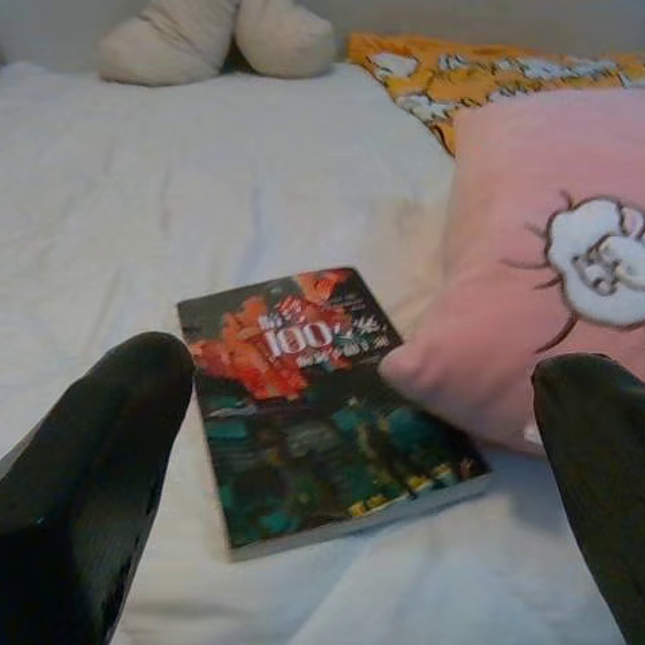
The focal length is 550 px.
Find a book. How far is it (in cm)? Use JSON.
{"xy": [323, 456], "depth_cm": 30.1}
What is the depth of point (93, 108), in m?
0.866
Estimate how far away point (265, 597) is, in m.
0.261
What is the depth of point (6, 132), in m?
0.787
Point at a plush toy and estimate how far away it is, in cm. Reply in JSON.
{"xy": [176, 43], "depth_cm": 100.1}
